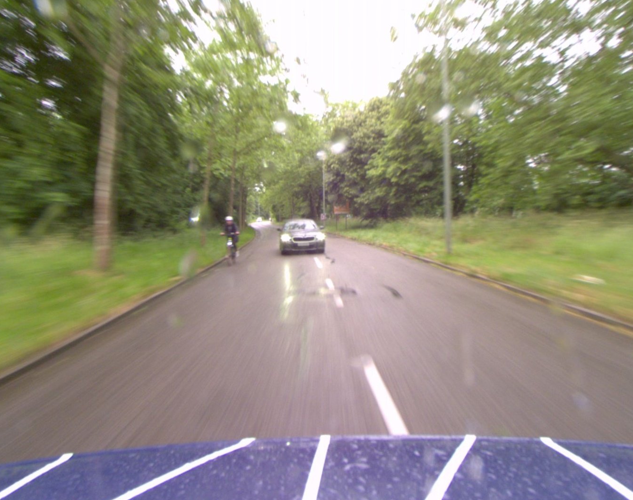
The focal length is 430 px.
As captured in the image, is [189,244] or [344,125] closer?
[189,244]

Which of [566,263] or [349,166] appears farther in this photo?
[349,166]

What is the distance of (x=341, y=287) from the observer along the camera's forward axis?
1015 centimetres

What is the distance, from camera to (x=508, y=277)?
9732 millimetres

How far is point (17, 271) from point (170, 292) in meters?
3.34

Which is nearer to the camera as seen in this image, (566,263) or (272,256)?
(566,263)

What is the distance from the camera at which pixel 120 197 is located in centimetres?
1745

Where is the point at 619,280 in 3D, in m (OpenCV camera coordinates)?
(6.28, 0.62, 8.79)

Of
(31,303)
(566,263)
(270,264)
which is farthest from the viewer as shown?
(270,264)

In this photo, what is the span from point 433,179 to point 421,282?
23162 mm

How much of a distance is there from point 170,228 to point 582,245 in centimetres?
2502

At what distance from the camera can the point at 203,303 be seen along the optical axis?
9.08 m

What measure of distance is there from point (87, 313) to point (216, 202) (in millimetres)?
35379

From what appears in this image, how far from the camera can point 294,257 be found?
17.5 metres

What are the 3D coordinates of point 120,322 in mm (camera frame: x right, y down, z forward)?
(-3230, 1181, 7312)

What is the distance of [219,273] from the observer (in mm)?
14044

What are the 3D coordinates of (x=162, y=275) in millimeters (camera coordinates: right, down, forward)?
(-4182, 656, 11911)

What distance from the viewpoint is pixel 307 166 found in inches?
2116

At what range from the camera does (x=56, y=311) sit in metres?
7.28

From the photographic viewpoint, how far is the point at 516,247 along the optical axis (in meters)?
14.1

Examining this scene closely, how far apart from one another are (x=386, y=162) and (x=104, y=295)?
27.0 metres

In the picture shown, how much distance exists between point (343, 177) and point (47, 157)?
28720mm

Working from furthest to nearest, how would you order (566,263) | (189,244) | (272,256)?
(189,244) > (272,256) > (566,263)
